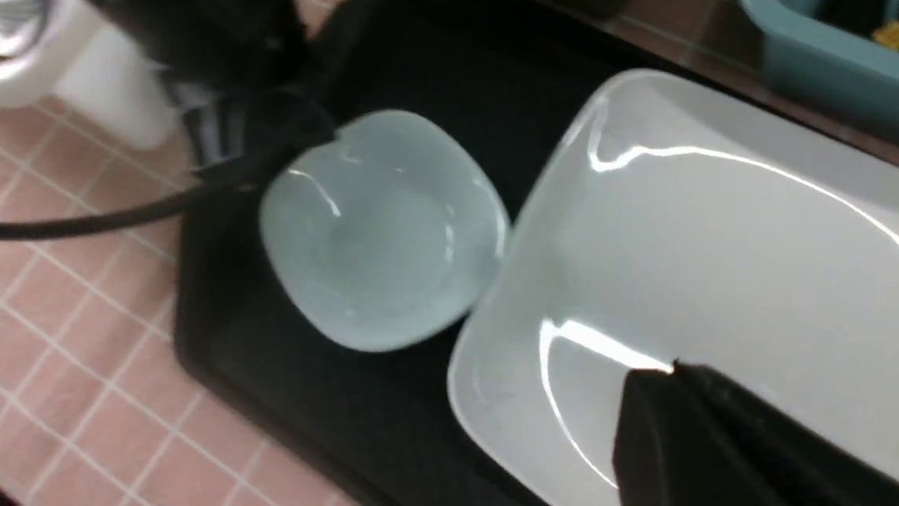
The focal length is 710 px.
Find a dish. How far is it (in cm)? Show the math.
Location: (383, 216)
Opposite edges: (291, 298), (479, 169)
Span in the image = sqrt((479 - 291)^2 + (298 - 169)^2) = 228 px
Actual span: about 12.7 cm
Distance from the camera = focal length * actual span / span in the image = 710 * 12.7 / 228 = 39.5 cm
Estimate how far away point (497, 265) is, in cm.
38.6
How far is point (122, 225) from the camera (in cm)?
43.9
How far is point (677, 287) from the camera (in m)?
0.38
